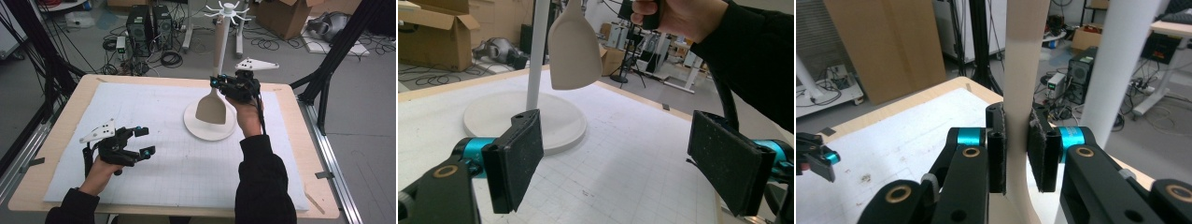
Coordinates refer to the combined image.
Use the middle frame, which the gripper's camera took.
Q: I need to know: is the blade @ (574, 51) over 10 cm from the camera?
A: Yes
